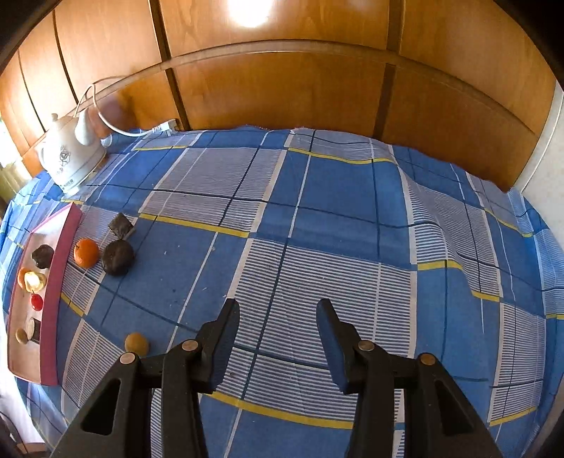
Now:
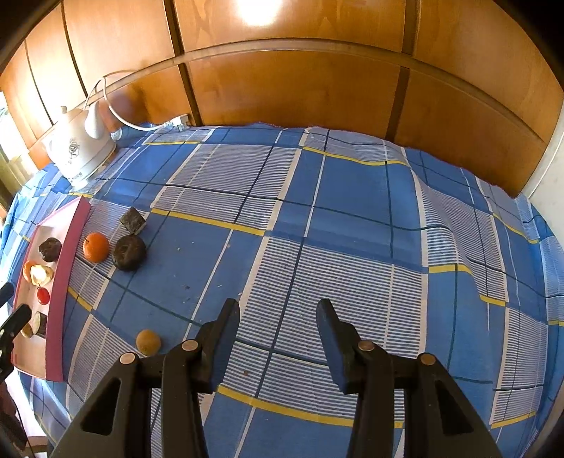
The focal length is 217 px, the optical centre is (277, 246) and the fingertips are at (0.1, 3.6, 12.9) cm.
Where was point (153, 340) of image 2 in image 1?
[142, 343]
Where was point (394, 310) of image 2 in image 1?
[382, 309]
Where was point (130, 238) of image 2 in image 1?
[118, 243]
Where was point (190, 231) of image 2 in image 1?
[177, 235]
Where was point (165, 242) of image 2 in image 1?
[153, 246]
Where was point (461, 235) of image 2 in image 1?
[452, 231]
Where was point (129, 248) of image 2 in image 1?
[118, 253]
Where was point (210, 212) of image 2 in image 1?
[195, 215]
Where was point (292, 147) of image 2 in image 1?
[278, 149]
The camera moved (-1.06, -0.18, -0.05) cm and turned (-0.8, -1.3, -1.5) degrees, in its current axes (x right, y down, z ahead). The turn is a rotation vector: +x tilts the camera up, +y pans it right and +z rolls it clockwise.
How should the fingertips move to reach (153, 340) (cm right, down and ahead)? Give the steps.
Same point in image 1: (142, 343)
Lens distortion: too large to triangulate
Depth ~ 15.4 cm
Right of the camera ~ -10.8 cm
Down from the camera ~ 8.2 cm
Offset = (right, down, depth) - fingertips = (-10.8, 8.2, 15.4) - (0.1, 3.6, 12.9) = (-10.9, 4.6, 2.5) cm
Between the fingers? no
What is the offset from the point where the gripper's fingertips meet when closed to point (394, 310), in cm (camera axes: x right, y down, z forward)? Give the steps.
Same point in image 1: (382, 309)
Lens distortion: too large to triangulate
Depth ~ 17.3 cm
Right of the camera ~ 10.8 cm
Down from the camera ~ 5.9 cm
Offset = (right, down, depth) - fingertips = (10.8, 5.9, 17.3) - (0.1, 3.6, 12.9) = (10.7, 2.3, 4.4) cm
Between the fingers? no
